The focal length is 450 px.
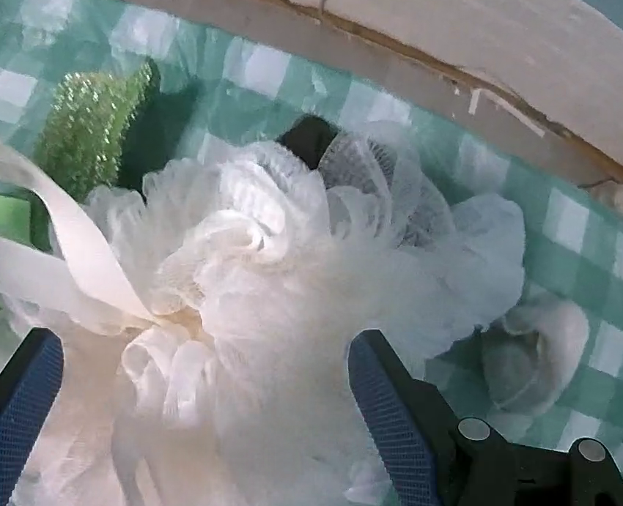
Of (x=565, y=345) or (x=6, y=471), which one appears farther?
(x=565, y=345)

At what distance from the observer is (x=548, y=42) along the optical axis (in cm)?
76.4

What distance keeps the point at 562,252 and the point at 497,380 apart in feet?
0.30

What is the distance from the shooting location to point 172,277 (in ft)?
0.41

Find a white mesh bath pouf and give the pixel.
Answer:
(263, 303)

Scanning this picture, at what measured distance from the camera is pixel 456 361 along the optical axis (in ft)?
0.74

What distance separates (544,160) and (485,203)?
100.7cm

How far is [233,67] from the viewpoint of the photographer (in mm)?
216

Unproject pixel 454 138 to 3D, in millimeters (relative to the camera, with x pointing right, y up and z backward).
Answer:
(80, 60, -234)

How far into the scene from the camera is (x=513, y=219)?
197 millimetres

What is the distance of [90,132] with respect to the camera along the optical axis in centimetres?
17.9

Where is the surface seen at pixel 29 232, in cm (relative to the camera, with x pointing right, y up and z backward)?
(-13.0, 0.8, -18.0)

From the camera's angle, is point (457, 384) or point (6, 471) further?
point (457, 384)

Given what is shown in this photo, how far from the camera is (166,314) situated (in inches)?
5.05

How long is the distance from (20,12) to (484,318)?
0.968 feet

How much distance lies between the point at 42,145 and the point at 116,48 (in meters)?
0.07

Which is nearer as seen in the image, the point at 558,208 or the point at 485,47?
the point at 558,208

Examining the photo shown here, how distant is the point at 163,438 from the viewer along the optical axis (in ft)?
0.40
